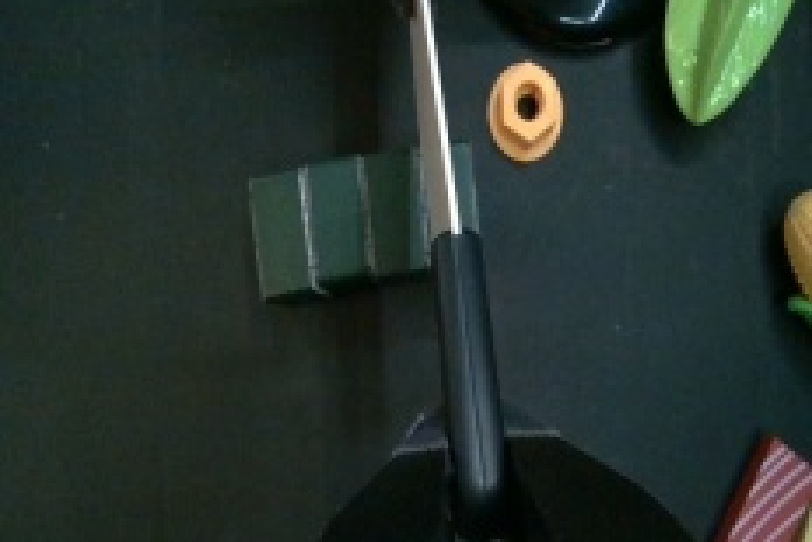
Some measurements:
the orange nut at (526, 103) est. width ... 3 cm
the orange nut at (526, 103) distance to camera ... 24 cm
